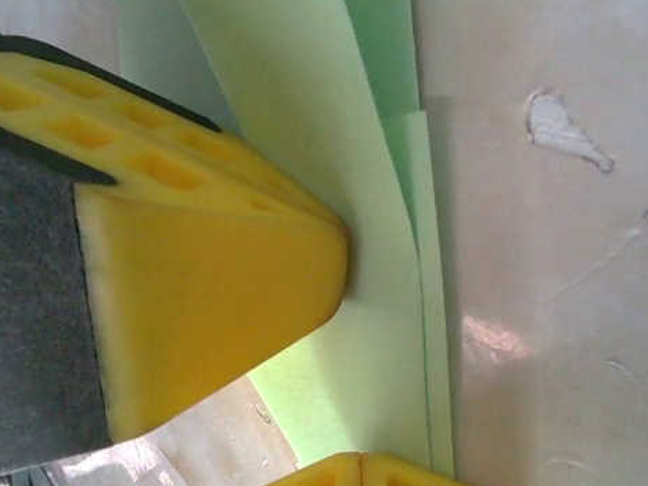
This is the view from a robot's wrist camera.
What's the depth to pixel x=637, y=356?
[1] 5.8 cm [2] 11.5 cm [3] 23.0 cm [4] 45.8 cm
1
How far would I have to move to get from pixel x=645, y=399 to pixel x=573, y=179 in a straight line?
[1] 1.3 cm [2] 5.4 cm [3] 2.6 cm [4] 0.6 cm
3
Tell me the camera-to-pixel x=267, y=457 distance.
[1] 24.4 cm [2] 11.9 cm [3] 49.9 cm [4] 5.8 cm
2
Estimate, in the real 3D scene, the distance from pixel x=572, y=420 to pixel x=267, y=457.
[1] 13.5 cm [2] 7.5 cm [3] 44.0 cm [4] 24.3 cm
2
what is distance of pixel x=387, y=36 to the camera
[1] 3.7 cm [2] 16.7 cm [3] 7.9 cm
3
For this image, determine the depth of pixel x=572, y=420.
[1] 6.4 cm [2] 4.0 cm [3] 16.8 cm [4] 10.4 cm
1
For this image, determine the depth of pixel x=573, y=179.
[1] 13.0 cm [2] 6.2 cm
2
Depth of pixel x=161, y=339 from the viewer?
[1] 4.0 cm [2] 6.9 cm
2
